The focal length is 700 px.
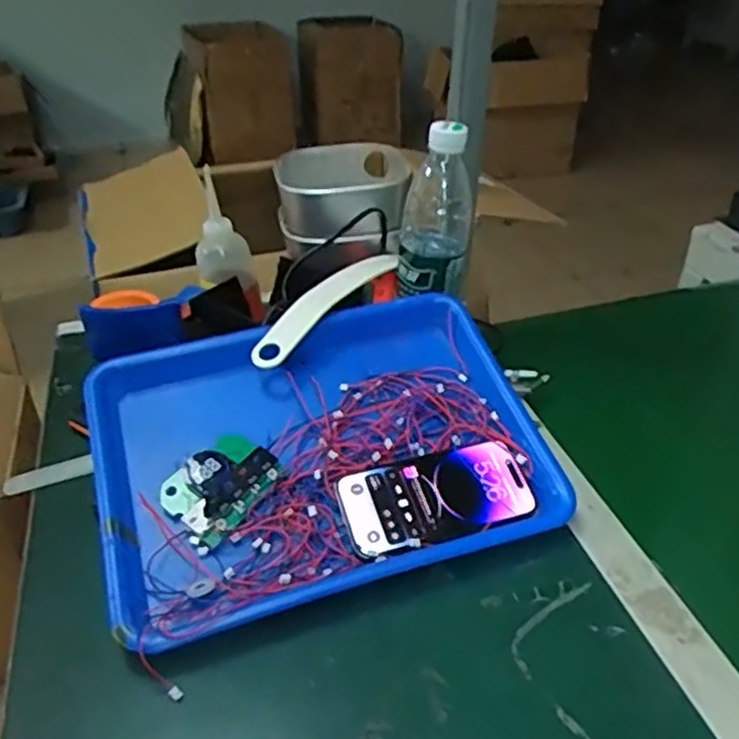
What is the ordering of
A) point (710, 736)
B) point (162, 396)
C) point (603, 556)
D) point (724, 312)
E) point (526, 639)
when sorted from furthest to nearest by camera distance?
point (724, 312) → point (162, 396) → point (603, 556) → point (526, 639) → point (710, 736)

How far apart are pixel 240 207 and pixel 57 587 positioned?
0.826 m

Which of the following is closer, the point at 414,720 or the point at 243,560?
the point at 414,720

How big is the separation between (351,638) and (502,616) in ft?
0.334

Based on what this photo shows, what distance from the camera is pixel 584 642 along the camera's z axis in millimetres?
452

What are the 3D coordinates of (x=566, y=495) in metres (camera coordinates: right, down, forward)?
(0.146, 0.094, 0.522)

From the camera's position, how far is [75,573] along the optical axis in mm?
494

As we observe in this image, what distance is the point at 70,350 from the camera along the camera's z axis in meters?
0.736

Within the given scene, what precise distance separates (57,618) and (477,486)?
30.7 centimetres

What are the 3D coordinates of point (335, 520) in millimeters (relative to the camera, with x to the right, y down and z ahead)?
(-25, 110, 516)

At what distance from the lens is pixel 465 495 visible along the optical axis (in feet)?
1.746

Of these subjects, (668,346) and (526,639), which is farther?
(668,346)

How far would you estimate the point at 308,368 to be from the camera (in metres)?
0.615

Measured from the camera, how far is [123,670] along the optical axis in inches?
17.60

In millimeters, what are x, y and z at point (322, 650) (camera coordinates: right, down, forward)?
(-30, 179, 448)

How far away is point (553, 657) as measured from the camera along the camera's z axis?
44.4 cm

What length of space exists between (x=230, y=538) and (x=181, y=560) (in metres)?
0.036

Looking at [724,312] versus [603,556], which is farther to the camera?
[724,312]

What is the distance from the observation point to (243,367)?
2.000 ft

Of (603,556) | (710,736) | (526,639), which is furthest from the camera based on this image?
(603,556)

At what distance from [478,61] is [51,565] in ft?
1.731

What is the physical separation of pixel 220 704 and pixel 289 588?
0.080 metres

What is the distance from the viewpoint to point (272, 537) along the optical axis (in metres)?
0.508
